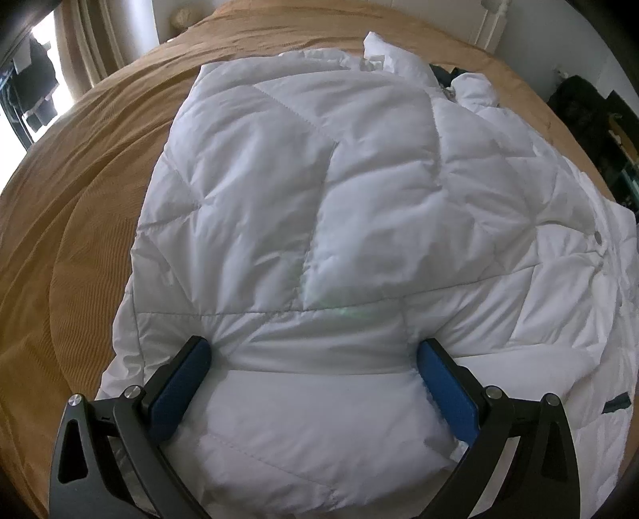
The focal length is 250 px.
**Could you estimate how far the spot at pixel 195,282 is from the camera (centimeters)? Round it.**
11 centimeters.

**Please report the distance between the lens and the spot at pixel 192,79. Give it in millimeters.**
220 millimeters.

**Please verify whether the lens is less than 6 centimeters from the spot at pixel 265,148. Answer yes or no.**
No.

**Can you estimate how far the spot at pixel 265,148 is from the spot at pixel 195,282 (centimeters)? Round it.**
8 centimeters.

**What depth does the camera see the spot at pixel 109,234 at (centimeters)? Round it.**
13 centimeters.

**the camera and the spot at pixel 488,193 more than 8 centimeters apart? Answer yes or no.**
Yes.

